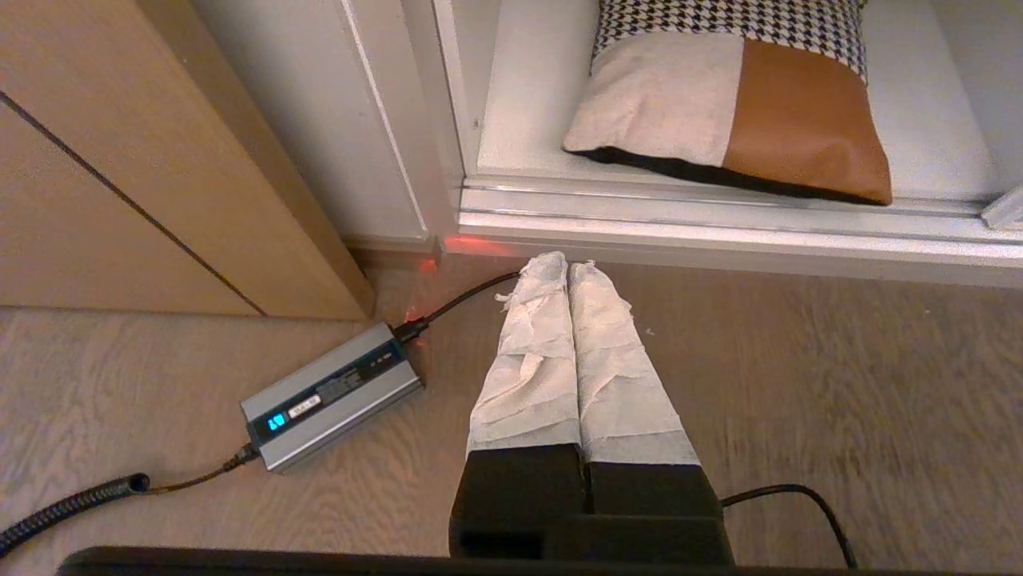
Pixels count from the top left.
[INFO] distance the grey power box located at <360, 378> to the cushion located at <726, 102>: 588 mm
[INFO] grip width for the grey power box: 103 mm
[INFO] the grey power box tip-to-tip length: 210 mm
